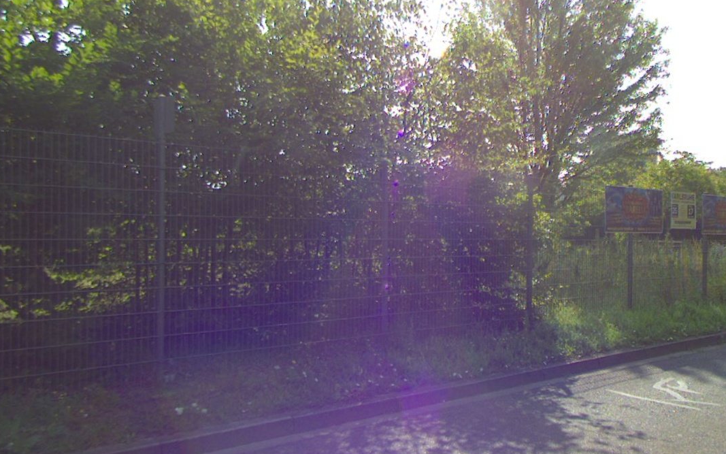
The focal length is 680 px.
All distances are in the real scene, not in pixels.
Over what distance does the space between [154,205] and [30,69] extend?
1605mm

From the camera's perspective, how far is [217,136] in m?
6.90

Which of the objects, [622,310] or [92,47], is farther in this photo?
[622,310]

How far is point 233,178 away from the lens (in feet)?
25.7

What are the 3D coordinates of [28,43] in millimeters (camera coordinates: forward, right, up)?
(6039, -2916, 1549)

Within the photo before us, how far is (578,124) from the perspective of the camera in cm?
2037

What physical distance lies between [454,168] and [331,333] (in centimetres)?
271

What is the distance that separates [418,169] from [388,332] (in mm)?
2300

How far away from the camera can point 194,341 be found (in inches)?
280

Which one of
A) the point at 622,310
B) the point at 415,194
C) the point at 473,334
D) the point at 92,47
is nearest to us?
the point at 92,47

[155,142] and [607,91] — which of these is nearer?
[155,142]

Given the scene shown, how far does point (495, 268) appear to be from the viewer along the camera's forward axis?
341 inches

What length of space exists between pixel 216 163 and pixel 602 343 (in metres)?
4.86

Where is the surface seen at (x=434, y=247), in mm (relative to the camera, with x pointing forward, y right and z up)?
(8674, 929, -257)

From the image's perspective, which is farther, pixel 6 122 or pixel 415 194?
pixel 415 194

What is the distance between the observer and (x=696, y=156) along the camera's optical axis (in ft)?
165

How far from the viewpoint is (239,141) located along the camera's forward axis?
7.45 meters

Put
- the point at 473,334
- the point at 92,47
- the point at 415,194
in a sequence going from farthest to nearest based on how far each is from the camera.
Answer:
the point at 415,194 > the point at 473,334 > the point at 92,47

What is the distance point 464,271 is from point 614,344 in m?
2.17

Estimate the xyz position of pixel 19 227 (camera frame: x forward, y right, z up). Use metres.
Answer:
(5.51, -2.74, 0.00)

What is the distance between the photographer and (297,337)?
7.60m

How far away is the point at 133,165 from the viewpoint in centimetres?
698

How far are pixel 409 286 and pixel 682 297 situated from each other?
6.32 meters
